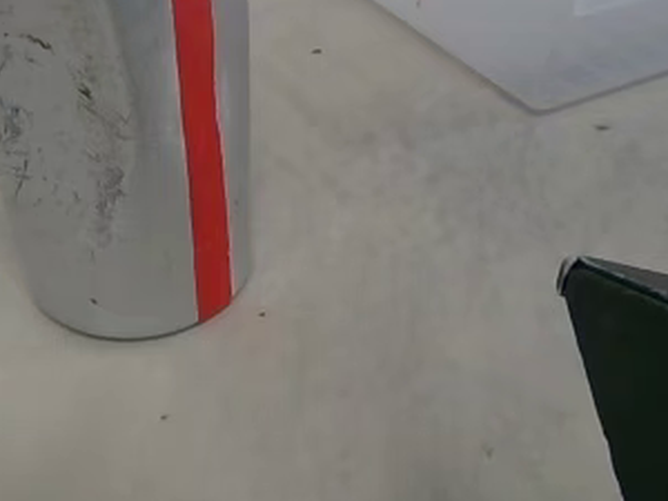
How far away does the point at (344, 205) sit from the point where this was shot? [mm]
Maybe 208 mm.
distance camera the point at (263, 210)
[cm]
Depth: 21 cm.
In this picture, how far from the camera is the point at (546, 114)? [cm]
Around 24 cm.
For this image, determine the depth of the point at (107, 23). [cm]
It's about 14 cm away.
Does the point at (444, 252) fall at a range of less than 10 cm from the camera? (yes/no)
no
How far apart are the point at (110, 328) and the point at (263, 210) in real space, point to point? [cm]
Somewhere around 5 cm.
